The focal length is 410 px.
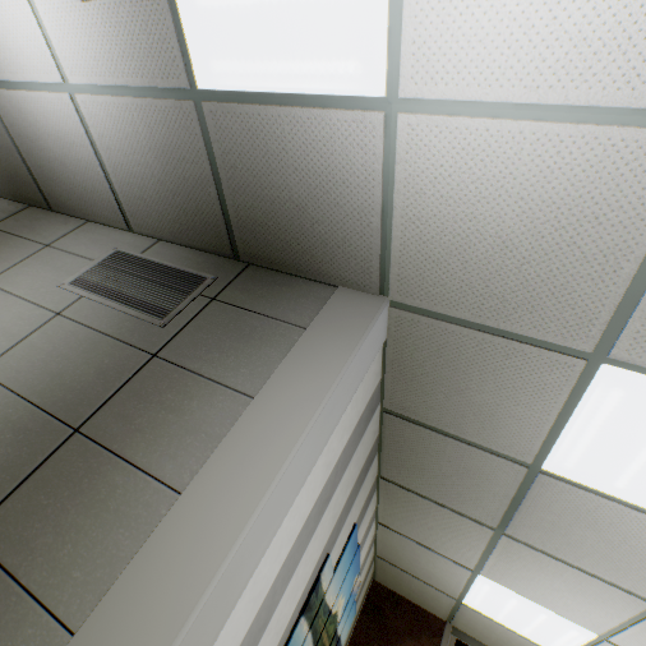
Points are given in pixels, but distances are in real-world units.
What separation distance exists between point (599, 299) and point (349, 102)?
128 cm

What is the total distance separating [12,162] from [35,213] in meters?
0.43

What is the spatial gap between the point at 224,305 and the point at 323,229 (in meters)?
0.72

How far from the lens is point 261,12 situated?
1.56 metres

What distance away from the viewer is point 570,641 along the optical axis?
3931 mm

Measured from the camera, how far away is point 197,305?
7.69 feet

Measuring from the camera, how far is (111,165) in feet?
8.53

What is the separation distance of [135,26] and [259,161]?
2.72 feet

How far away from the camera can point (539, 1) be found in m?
1.20

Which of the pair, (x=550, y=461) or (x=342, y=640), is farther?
(x=342, y=640)

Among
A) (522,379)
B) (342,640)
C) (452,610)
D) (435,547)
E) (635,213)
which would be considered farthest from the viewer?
(452,610)

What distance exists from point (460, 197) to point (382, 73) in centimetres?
56

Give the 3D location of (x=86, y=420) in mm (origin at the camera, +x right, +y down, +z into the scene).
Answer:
(-1079, 442, 1811)

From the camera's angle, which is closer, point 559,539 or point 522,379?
point 522,379

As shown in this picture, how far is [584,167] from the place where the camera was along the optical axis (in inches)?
56.1

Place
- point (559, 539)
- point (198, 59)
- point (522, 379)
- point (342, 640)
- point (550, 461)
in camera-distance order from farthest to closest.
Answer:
point (342, 640)
point (559, 539)
point (550, 461)
point (522, 379)
point (198, 59)

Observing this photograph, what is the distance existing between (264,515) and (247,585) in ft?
0.95

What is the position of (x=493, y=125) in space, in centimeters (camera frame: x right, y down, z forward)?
(60, -70, 146)

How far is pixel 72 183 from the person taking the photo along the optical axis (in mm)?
2954

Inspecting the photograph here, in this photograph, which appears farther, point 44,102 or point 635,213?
point 44,102

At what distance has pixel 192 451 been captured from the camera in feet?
5.48

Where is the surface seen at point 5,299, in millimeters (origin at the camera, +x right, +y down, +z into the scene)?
(-2049, -154, 2525)

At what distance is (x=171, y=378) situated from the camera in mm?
1959
